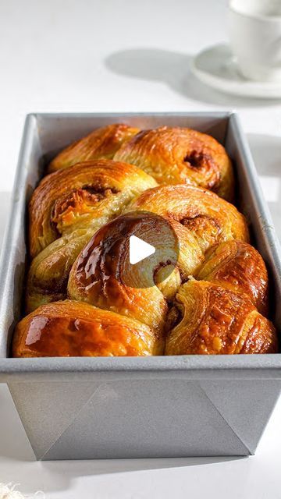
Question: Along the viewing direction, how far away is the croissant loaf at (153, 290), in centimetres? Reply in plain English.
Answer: Looking through the camera, the croissant loaf at (153, 290) is about 48.2 centimetres away.

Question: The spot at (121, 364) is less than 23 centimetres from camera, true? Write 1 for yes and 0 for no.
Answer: 0

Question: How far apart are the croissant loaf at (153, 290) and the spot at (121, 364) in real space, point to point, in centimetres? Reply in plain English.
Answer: The 3D distance between the croissant loaf at (153, 290) and the spot at (121, 364) comes to 5.3 centimetres.

